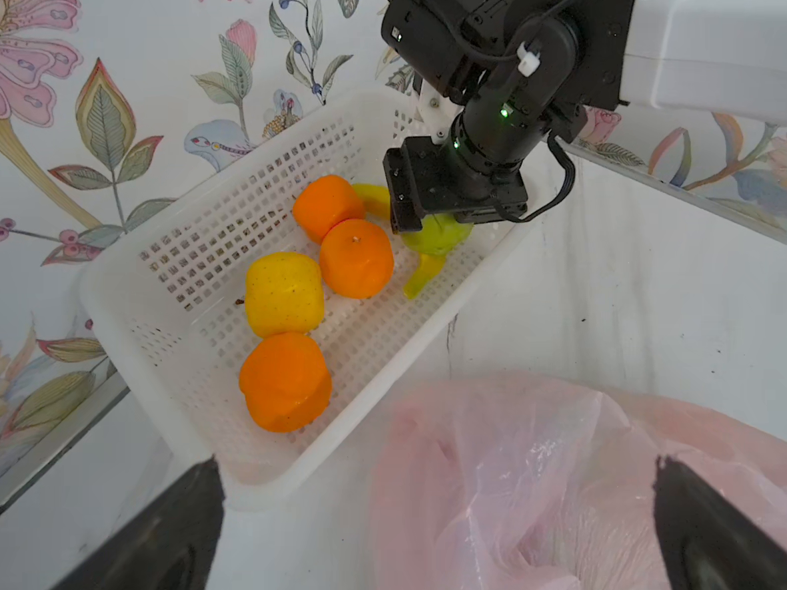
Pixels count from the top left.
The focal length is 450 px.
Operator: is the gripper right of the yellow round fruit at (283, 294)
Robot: yes
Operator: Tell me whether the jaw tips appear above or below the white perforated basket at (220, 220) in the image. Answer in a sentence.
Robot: The jaw tips appear below the white perforated basket at (220, 220) in the image.
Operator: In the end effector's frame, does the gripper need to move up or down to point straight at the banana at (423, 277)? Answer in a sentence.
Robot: In the tool frame, pointing straight at the banana at (423, 277) requires the gripper to move down.
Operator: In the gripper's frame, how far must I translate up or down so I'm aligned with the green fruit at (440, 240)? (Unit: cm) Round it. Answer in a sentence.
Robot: The up/down offset of the green fruit at (440, 240) from the tool axis, in the gripper's frame, is 10 centimetres down.
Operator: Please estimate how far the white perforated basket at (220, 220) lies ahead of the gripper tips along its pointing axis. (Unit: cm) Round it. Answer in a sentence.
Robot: The gripper's remaining advance to be level with the white perforated basket at (220, 220) is 34 centimetres.
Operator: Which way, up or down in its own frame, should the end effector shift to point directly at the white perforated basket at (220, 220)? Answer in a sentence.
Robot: In the gripper's own frame, pointing straight at the white perforated basket at (220, 220) requires the gripper to move down.
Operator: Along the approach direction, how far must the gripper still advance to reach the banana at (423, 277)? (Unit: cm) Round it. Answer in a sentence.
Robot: Projected onto the approach axis, the distance from the fingertips to the banana at (423, 277) comes to 32 centimetres.
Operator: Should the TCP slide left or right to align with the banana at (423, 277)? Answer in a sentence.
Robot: Horizontally, the banana at (423, 277) is offset from the gripper to the left.
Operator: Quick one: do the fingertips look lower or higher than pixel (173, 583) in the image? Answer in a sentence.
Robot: The fingertips are higher in the image.
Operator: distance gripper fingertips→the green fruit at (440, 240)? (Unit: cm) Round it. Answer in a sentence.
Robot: Right now, the green fruit at (440, 240) is 33 centimetres from the gripper tips.
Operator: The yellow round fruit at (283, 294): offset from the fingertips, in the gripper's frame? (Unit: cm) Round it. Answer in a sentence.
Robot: The TCP reaches the yellow round fruit at (283, 294) after a tool-frame translation of 14 centimetres to the left, 13 centimetres down and 26 centimetres forward.
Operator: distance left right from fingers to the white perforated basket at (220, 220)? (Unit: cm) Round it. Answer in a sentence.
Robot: The left/right gap between the gripper fingers and the white perforated basket at (220, 220) measures 21 centimetres to the left.
